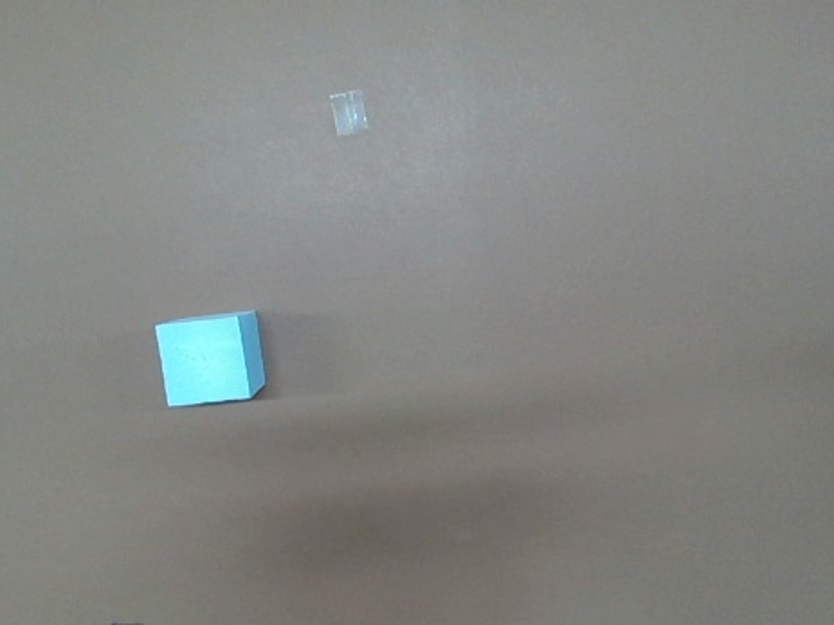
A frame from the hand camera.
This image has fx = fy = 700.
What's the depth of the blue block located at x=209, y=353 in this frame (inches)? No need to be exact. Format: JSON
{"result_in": 20}

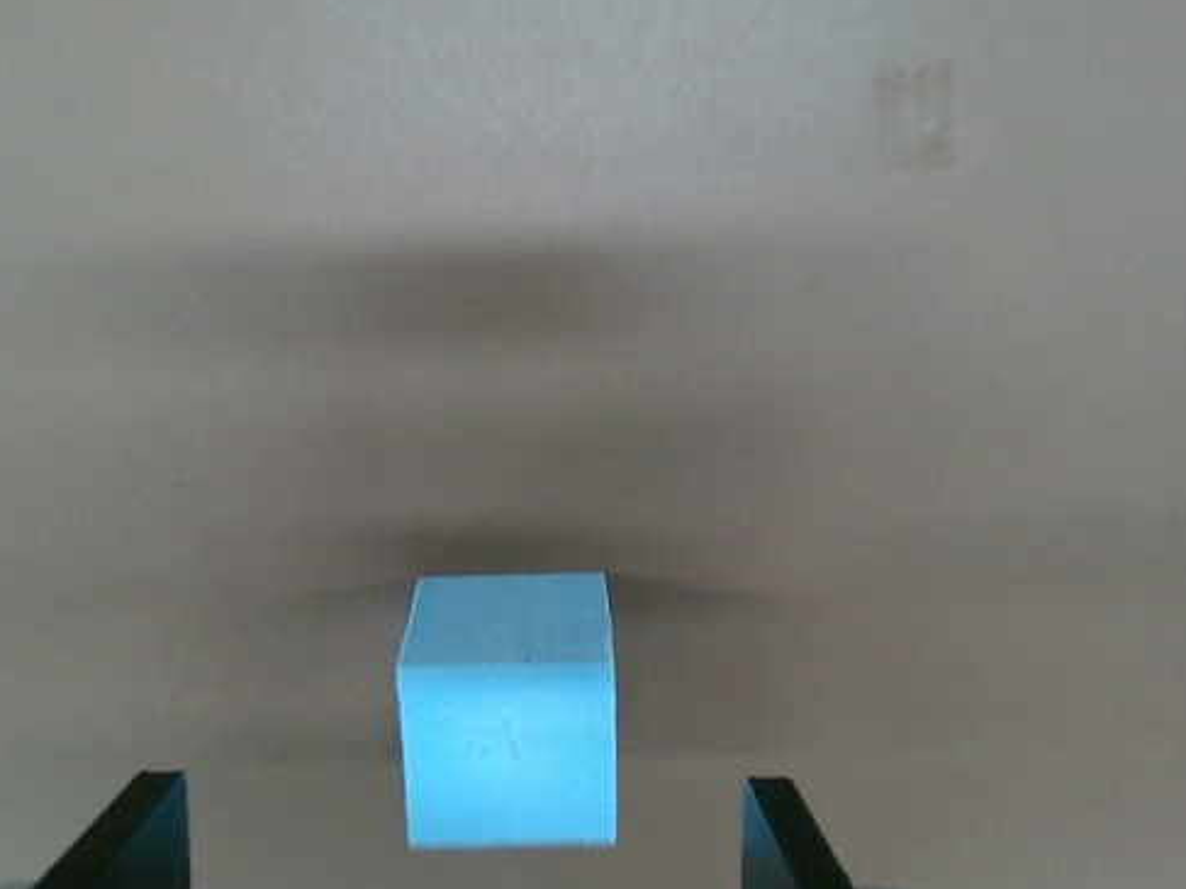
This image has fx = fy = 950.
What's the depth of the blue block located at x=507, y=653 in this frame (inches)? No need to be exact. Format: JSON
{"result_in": 10}

